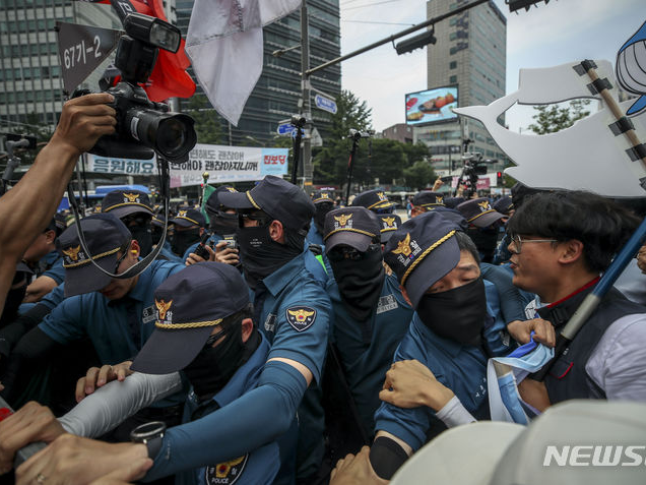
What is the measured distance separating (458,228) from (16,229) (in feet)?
6.19

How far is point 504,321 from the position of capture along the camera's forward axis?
214 cm

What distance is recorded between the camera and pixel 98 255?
7.51 ft

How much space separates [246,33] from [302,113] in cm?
598

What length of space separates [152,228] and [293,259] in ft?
13.1

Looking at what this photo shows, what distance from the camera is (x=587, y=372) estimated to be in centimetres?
124

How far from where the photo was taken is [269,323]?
233cm

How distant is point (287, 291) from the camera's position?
2374mm

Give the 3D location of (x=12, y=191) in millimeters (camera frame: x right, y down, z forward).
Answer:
(-976, -160, 1149)

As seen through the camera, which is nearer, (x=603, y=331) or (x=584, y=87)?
(x=603, y=331)

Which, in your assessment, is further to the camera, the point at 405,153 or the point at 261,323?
the point at 405,153

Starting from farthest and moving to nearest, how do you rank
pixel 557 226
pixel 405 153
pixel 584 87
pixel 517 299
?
pixel 405 153 → pixel 517 299 → pixel 584 87 → pixel 557 226

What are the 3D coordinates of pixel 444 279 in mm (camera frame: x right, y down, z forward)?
(592, 178, 1731)

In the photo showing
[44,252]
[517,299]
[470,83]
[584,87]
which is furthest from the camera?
[470,83]

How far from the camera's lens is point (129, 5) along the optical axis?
175cm

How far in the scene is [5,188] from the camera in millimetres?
4954

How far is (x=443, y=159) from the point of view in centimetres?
7368

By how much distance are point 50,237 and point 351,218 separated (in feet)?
10.6

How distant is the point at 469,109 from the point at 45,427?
2.73m

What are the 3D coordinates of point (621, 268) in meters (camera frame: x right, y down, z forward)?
(1.01, 0.09, 1.19)

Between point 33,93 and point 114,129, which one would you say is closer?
point 114,129

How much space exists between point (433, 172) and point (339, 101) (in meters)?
17.7

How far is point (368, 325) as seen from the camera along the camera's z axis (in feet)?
8.19
